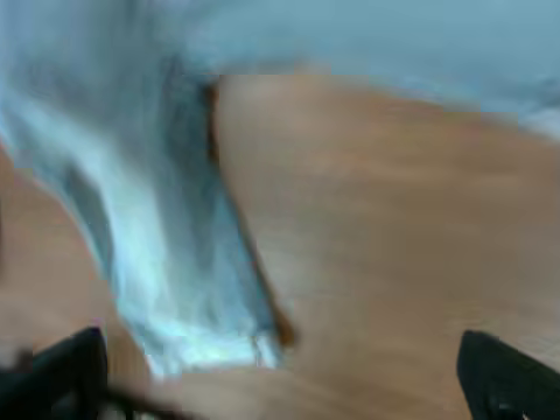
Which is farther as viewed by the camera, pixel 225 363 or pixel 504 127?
pixel 225 363

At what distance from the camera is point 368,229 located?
309 millimetres

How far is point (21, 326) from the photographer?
0.582 metres

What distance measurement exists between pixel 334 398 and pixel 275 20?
0.352m

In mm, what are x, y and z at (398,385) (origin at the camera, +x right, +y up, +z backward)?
(109, -162, -344)

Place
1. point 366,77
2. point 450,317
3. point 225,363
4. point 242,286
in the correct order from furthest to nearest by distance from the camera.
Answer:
point 225,363, point 242,286, point 450,317, point 366,77

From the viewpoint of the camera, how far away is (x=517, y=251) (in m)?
0.267

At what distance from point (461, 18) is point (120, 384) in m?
0.573

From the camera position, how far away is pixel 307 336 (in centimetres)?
36.8

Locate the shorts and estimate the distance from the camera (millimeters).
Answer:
(155, 235), 393 millimeters

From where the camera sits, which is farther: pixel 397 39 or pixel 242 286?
pixel 242 286

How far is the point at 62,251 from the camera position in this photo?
18.98 inches

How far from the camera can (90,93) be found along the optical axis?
15.00 inches

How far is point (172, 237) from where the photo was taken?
0.390m

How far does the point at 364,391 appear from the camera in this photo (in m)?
0.362

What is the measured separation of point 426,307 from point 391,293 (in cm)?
3.0

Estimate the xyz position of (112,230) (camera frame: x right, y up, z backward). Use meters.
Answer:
(-0.185, -0.023, -0.425)
